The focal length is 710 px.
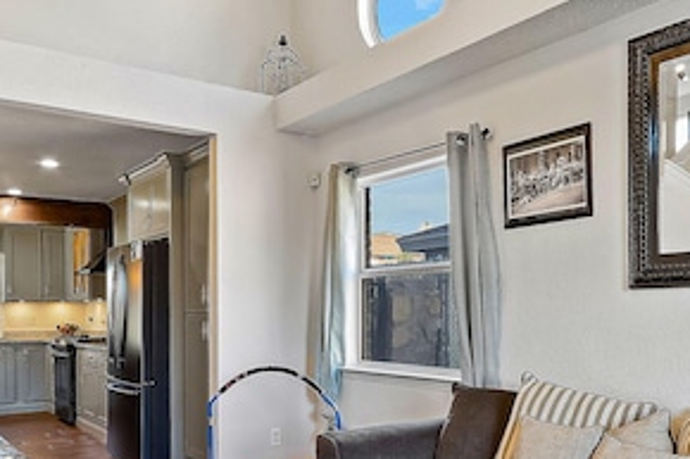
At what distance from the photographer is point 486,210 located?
12.0ft

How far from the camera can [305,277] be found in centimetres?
502

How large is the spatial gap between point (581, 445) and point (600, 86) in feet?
5.21

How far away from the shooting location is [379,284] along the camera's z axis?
4614mm

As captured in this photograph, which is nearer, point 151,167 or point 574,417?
point 574,417

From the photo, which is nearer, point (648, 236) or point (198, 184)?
point (648, 236)

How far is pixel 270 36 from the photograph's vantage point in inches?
212

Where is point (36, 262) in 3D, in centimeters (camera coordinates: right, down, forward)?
(-406, 48, 963)

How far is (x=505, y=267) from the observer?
3572 millimetres

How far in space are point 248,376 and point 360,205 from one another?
1.36 metres

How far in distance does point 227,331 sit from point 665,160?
289cm

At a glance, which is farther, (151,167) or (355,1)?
(151,167)

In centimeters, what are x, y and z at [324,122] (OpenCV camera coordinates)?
(-12, -68, 477)

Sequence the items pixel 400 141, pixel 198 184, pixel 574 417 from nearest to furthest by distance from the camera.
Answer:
1. pixel 574 417
2. pixel 400 141
3. pixel 198 184

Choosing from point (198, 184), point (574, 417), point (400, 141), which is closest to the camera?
point (574, 417)

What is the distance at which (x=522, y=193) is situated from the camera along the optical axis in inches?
138

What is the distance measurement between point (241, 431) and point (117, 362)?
1.86 m

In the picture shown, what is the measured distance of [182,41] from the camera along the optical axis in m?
5.00

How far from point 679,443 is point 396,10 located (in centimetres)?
335

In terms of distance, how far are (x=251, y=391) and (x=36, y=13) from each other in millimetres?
2654

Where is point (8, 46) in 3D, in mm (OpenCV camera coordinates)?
(-1772, -946, 3987)

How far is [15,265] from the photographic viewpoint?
9.53 meters

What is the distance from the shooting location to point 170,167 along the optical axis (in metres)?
5.59
